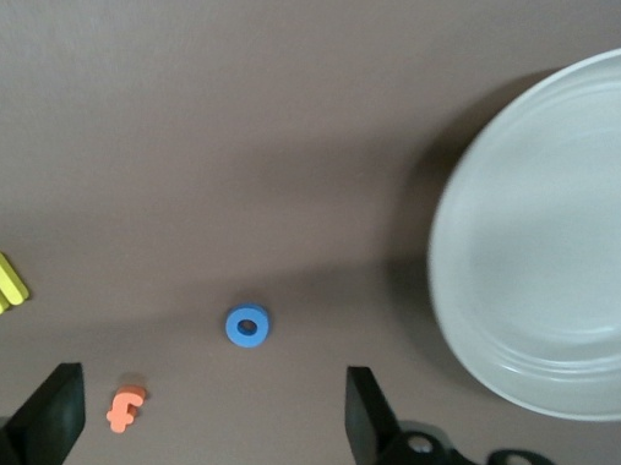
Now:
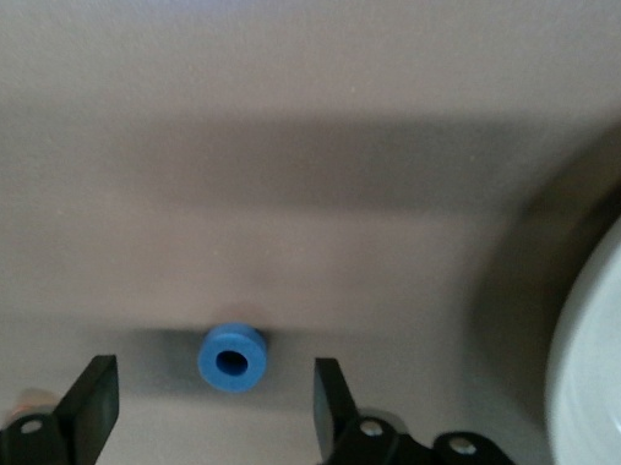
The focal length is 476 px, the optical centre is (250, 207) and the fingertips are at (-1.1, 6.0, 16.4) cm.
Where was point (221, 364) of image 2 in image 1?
[240, 328]
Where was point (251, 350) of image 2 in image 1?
[257, 316]
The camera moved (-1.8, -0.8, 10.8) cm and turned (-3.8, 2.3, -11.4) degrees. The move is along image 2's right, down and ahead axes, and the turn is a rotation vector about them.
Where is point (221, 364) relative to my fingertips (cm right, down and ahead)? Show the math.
Same point in image 1: (240, 328)
Lens distortion: small
With the camera's turn undone = (240, 328) rotated by (3.8, -2.3, 11.4) degrees = (201, 289)
Disparity in y = 289 - 364 = -75 px
Pixels from centre = 289 - 207 = 82 px
Depth = (focal length * move down - pixels from centre * move ahead) / disparity = (476 * (-0.8) - 82 * 10.8) / (-75) = (-380.8 - 885.6) / (-75) = -1266.4 / (-75) = 16.9 cm
Right of the camera = (x - centre x) * depth / focal length = (221 - 250) * 16.9 / 476 = -1.0 cm
Down from the camera = (y - centre y) * depth / focal length = (364 - 207) * 16.9 / 476 = 5.6 cm
Offset = (right, down, depth) - fingertips = (-1.0, 5.6, 16.9) - (-1.1, 6.0, 16.4) = (0.1, -0.4, 0.5) cm
Would closing now pinch that exact spot? maybe
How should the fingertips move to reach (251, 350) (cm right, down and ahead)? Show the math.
Same point in image 1: (257, 316)
Lens distortion: small
With the camera's turn undone = (257, 316) rotated by (3.8, -2.3, 11.4) degrees = (220, 281)
Disparity in y = 281 - 350 = -69 px
Pixels from centre = 281 - 207 = 74 px
Depth = (focal length * move down - pixels from centre * move ahead) / disparity = (476 * (-0.8) - 74 * 10.8) / (-69) = (-380.8 - 799.2) / (-69) = -1180 / (-69) = 17.1 cm
Right of the camera = (x - centre x) * depth / focal length = (251 - 250) * 17.1 / 476 = 0.0 cm
Down from the camera = (y - centre y) * depth / focal length = (350 - 207) * 17.1 / 476 = 5.1 cm
Offset = (right, down, depth) - fingertips = (0.0, 5.1, 17.1) - (-1.1, 6.0, 16.4) = (1.1, -0.9, 0.7) cm
Would closing now pinch that exact spot? maybe
